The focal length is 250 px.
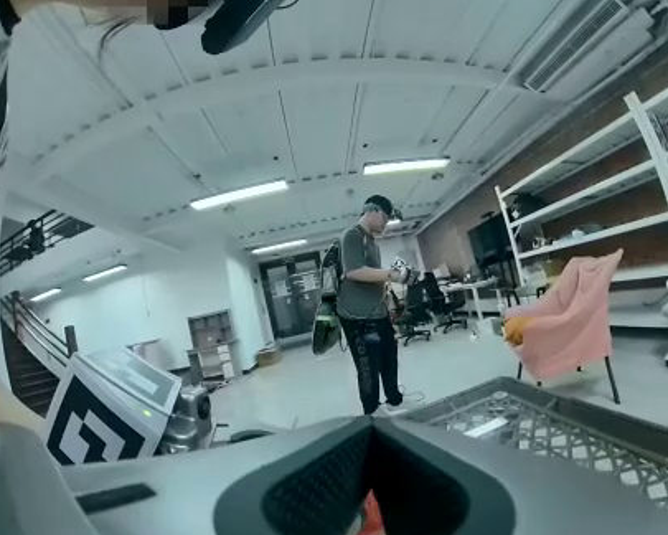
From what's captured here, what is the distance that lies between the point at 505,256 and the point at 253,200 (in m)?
3.717

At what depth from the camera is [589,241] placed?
177.7cm

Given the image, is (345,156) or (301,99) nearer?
(301,99)

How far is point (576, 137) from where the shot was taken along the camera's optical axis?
68.27 inches

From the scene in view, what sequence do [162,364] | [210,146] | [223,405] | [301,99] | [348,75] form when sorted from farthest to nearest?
[162,364] → [223,405] → [210,146] → [301,99] → [348,75]

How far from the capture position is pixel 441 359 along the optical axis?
7.997 feet

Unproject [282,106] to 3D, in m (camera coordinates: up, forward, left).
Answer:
(1.415, 2.035, 0.486)

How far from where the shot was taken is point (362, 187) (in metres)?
3.816

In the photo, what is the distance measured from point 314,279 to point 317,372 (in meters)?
2.030

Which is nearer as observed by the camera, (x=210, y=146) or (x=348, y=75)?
(x=348, y=75)

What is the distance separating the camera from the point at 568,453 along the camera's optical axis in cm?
19.0

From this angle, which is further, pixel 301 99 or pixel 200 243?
pixel 200 243

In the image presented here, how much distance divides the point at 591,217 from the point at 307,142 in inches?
124.01

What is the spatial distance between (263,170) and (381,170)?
4.682 feet

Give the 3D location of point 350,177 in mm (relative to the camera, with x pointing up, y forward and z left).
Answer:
(1266, 3416, -208)

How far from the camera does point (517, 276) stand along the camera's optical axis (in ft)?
9.303

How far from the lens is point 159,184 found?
2.651 metres

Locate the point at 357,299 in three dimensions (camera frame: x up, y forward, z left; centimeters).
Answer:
(-19.9, 152.8, -14.1)

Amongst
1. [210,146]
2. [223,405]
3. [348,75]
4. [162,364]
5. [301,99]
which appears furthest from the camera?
[162,364]

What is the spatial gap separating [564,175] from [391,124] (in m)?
2.014

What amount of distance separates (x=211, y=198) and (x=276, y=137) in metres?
0.945

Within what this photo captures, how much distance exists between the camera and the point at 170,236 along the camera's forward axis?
13.612 ft

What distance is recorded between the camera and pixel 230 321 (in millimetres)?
4150
